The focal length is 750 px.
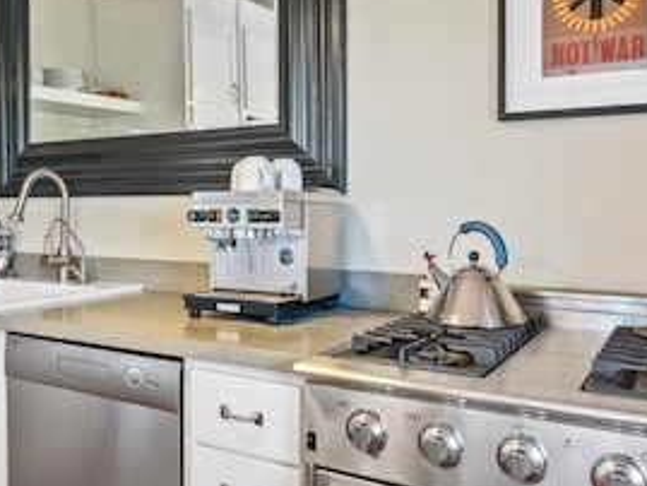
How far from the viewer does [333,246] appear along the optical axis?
198cm

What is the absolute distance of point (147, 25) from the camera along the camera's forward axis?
237 cm

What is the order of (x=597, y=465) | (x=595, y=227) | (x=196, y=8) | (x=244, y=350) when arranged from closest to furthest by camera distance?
(x=597, y=465) → (x=244, y=350) → (x=595, y=227) → (x=196, y=8)

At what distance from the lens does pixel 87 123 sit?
253 cm

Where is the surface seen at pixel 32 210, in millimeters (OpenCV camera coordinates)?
(-1091, -121, 2692)

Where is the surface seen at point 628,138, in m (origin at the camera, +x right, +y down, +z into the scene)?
(0.65, -0.23, 1.72)

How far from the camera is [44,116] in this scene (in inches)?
104

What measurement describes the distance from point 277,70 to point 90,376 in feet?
3.25

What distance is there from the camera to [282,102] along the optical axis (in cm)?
210

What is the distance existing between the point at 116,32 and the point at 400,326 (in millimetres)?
1464

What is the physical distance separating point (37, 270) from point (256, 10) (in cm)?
125

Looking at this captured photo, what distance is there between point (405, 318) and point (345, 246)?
1.11 ft

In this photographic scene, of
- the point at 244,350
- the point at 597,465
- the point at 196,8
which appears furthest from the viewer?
the point at 196,8

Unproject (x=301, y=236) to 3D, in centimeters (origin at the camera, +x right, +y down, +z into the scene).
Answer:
(-6, -2, 184)

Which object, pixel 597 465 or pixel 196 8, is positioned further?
pixel 196 8

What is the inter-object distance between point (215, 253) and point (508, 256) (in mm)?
720

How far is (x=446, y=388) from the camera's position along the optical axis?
1.22 m

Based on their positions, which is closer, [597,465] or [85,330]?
[597,465]

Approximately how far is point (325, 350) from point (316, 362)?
0.36ft

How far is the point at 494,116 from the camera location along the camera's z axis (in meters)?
1.85

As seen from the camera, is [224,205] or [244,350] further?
[224,205]

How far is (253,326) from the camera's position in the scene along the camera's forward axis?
1745 mm

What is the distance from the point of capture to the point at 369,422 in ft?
4.26
